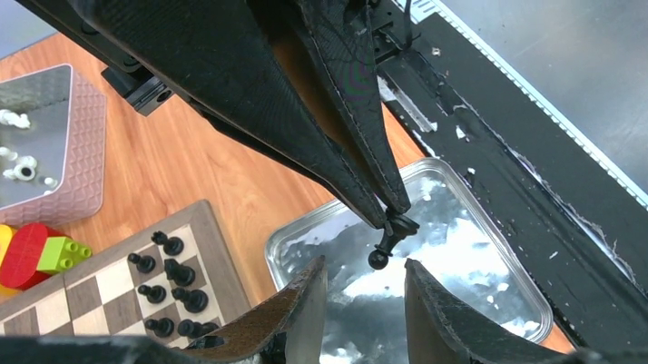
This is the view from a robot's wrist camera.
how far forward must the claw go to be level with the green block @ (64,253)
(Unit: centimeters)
roughly 12.1 centimeters

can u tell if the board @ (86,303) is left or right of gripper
left

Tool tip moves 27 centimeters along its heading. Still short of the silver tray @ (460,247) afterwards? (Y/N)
N

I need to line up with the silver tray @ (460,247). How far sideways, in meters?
right 0.079 meters

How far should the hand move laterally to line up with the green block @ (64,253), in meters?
left 0.281 meters

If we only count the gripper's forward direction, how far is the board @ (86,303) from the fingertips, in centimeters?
roughly 7.6 centimeters

